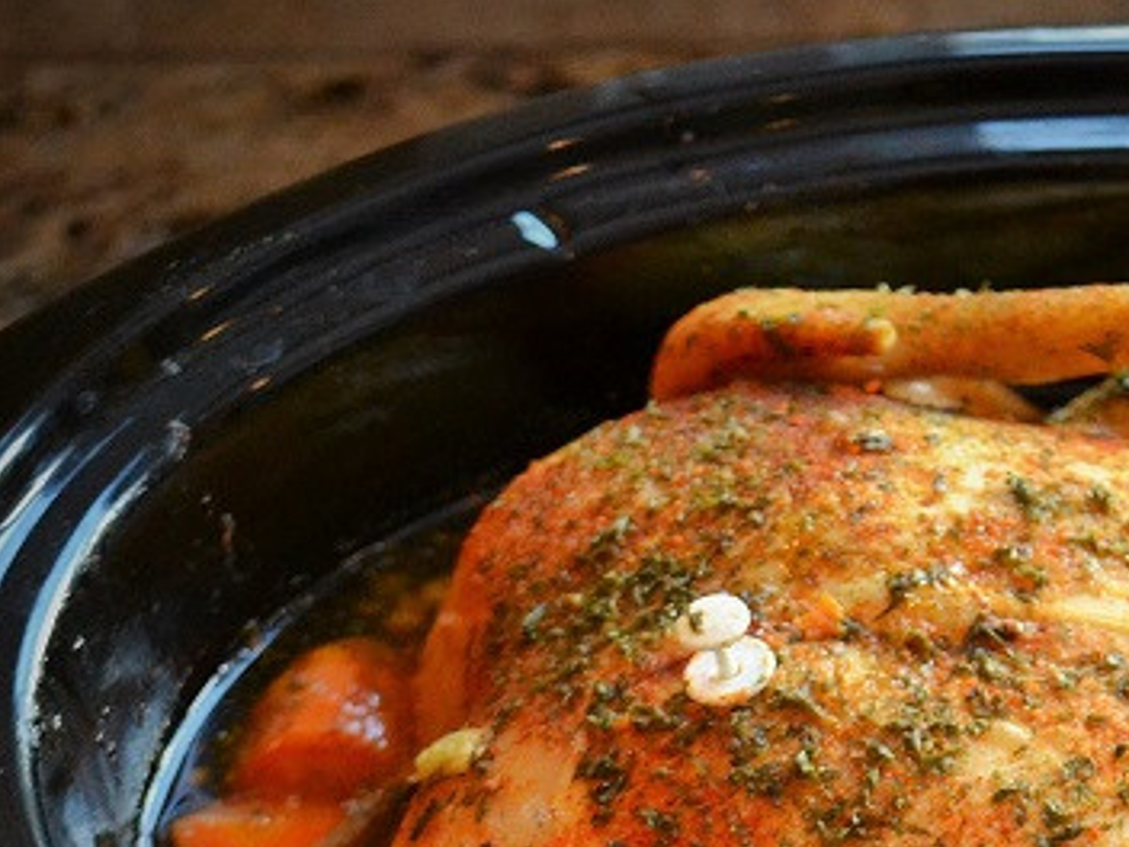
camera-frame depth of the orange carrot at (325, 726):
67.3 centimeters
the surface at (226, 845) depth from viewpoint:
65.8 centimeters
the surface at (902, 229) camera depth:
71.7 centimeters
